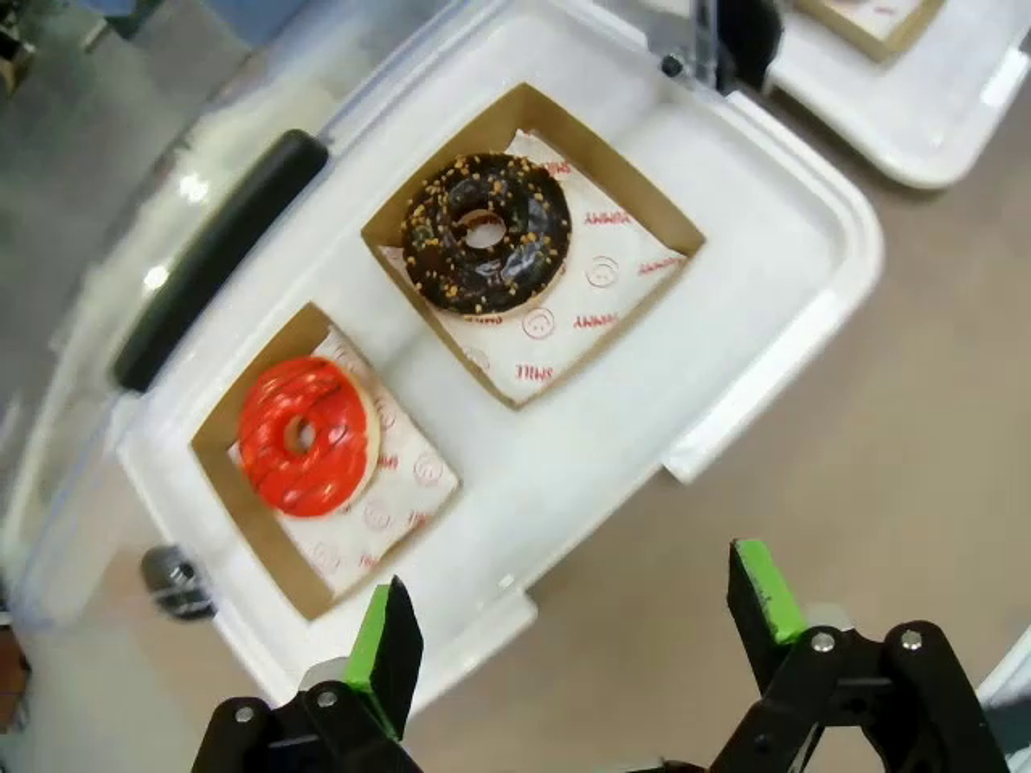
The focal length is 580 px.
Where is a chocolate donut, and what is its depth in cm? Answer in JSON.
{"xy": [463, 277], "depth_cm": 29.9}
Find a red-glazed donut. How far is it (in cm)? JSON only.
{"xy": [306, 393], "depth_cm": 31.0}
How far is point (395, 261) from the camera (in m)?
0.312
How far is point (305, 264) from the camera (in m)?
0.352
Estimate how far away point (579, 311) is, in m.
0.309
